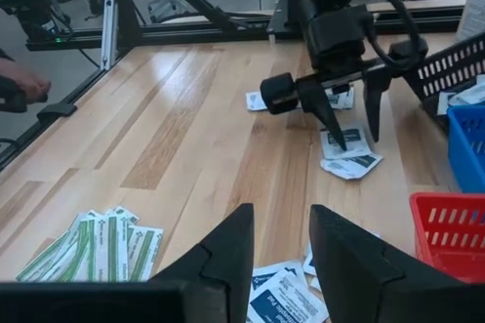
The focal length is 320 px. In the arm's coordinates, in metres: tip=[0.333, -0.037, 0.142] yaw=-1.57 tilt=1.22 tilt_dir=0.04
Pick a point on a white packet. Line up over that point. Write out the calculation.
White packet: pixel (350, 169)
Spot straight below the gripper: below the image
Offset right in the image ≈ 0.078 m
Offset up in the image ≈ 0.177 m
Image right, in the arm's axes = (cos(yaw), sin(yaw)) = (cos(-1.57), sin(-1.57)) = (0.001, -1.000)
Image up, in the arm's axes = (-sin(yaw), cos(yaw)) = (1.000, 0.001)
Move = offset right × image right + offset up × image up = 0.078 × (0.001, -1.000) + 0.177 × (1.000, 0.001) = (0.177, -0.078) m
New position = tip + move = (0.333, -0.037) + (0.177, -0.078) = (0.510, -0.115) m
Distance to move = √(0.177² + (-0.078)²) = 0.193 m
Lined up before moving (within 0.02 m)? 0.193 ≥ 0.02, so no
